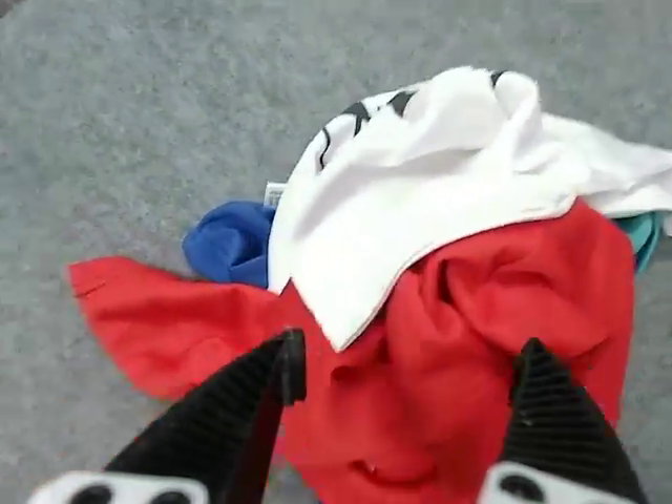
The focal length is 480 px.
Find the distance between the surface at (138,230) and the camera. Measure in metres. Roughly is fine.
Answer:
0.27
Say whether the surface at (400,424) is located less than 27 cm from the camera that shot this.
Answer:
Yes.
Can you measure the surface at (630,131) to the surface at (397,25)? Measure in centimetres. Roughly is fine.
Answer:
15
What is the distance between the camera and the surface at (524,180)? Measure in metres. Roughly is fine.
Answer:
0.17
